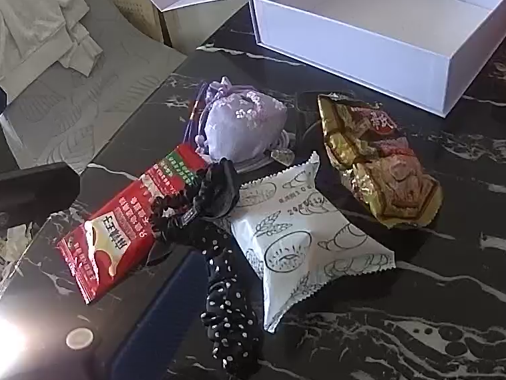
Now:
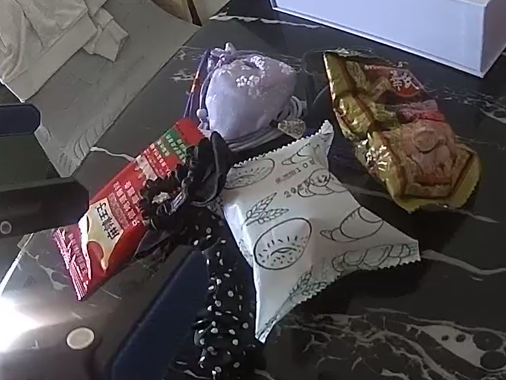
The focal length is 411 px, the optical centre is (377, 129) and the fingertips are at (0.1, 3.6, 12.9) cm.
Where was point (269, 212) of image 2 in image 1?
[275, 226]
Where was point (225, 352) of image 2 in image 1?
[236, 343]
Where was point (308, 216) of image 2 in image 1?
[309, 230]
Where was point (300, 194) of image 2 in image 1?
[301, 212]
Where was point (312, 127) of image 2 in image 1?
[301, 156]
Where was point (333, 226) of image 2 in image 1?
[328, 238]
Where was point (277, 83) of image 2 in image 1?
[271, 117]
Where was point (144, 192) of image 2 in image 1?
[154, 208]
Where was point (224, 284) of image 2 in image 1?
[232, 287]
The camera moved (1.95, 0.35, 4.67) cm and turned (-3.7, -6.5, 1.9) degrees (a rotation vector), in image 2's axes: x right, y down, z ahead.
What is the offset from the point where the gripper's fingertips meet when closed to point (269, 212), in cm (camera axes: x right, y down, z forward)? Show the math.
In image 1: (275, 226)
Lens distortion: small
Without the rotation = (275, 226) rotated by (3.7, 6.5, -1.9) degrees = (327, 199)
Disparity in x = 327 - 269 = 58 px
Pixels from centre = 327 - 377 = -50 px
Depth = (focal length * move right - pixels from centre * move ahead) / disparity = (411 * 1.95 - (-50) * 4.67) / 58 = (801.45 - (-233.5)) / 58 = 1034.95 / 58 = 17.8 cm
Right of the camera: about -4.9 cm
Down from the camera: about 3.8 cm
Offset = (right, down, depth) - fingertips = (-4.9, 3.8, 17.8) - (0.1, 3.6, 12.9) = (-5.0, 0.2, 4.9) cm
Would the fingertips close on that exact spot? no
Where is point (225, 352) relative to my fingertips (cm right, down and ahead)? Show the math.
In image 1: (236, 343)
Lens distortion: large, but it mostly cancels out here
Without the rotation = (236, 343) rotated by (3.7, 6.5, -1.9) degrees = (296, 308)
Disparity in x = 296 - 225 = 71 px
Pixels from centre = 296 - 377 = -81 px
Depth = (focal length * move right - pixels from centre * move ahead) / disparity = (411 * 1.95 - (-81) * 4.67) / 71 = (801.45 - (-378.27)) / 71 = 1179.72 / 71 = 16.6 cm
Right of the camera: about -7.3 cm
Down from the camera: about 10.7 cm
Offset = (right, down, depth) - fingertips = (-7.3, 10.7, 16.6) - (0.1, 3.6, 12.9) = (-7.4, 7.1, 3.7) cm
Would the fingertips close on that exact spot? no
